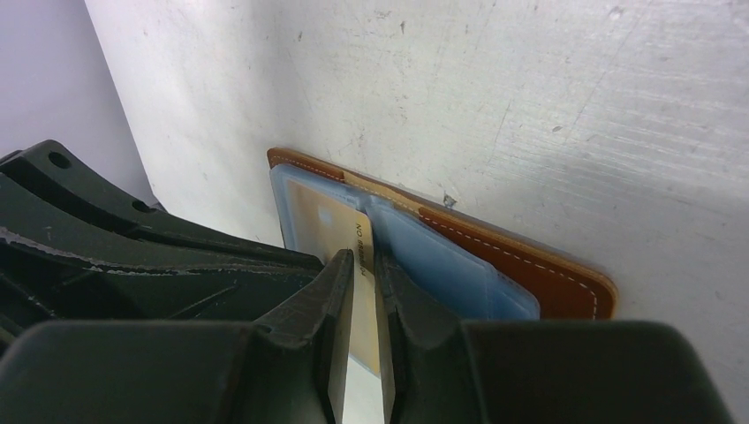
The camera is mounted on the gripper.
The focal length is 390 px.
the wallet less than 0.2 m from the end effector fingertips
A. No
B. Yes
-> B.
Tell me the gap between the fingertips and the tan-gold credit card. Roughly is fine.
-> 0.02 m
